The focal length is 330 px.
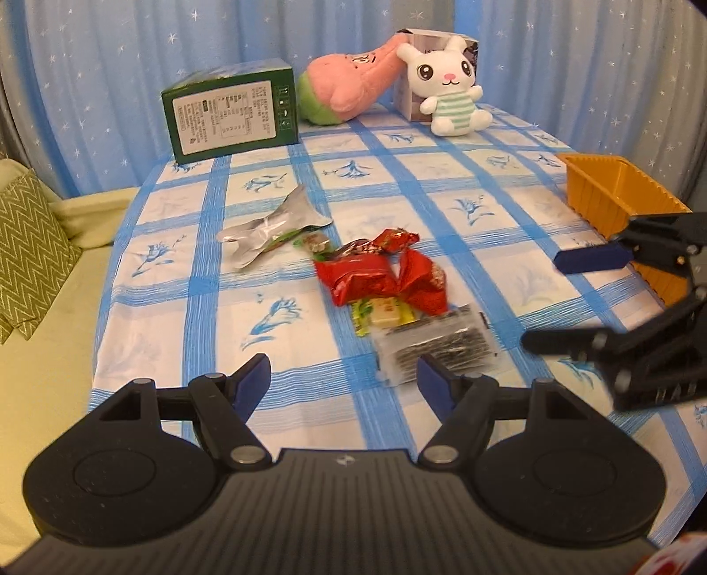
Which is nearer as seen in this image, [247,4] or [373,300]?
[373,300]

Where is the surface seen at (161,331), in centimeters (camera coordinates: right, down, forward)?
(-14.8, 4.1, 23.5)

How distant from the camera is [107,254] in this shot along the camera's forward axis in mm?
825

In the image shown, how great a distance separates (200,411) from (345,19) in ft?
2.876

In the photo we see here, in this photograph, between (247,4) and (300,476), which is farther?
(247,4)

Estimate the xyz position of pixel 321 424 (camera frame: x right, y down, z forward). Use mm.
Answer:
(-15, 88, 188)

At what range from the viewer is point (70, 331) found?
61.6cm

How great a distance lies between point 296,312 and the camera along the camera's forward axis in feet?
0.825

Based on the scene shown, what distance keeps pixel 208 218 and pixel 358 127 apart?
336 millimetres

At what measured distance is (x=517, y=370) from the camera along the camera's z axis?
20.9cm

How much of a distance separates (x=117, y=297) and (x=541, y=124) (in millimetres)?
1035

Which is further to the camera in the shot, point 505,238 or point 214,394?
point 505,238

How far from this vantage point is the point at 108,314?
0.789 feet

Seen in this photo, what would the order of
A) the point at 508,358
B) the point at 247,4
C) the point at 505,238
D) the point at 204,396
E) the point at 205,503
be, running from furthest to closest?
the point at 247,4, the point at 505,238, the point at 508,358, the point at 204,396, the point at 205,503

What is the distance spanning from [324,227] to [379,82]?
0.370 m

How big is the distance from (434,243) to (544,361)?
0.153m

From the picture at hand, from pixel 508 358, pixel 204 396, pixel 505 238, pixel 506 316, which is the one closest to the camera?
pixel 204 396

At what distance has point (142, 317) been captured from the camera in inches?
9.56

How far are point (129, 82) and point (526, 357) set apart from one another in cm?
107.8

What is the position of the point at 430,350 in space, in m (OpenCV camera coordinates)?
(0.054, 0.045, 0.202)

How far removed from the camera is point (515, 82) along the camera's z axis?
690 mm

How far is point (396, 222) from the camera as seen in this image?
33.5cm

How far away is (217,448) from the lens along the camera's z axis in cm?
6.1
